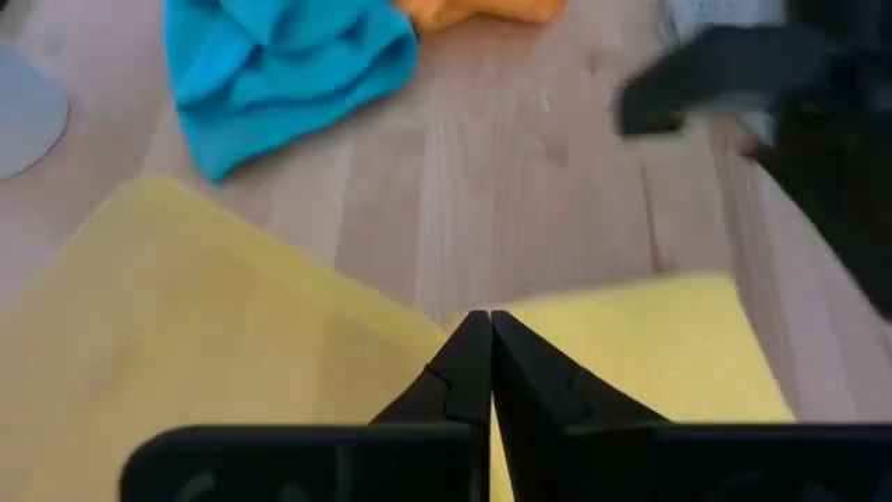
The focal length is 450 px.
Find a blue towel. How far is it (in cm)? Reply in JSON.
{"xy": [280, 62], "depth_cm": 30.9}
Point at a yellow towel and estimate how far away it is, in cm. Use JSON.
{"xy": [181, 325], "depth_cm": 25.4}
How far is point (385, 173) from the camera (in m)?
0.289
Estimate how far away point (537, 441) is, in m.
0.068
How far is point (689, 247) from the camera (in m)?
0.266
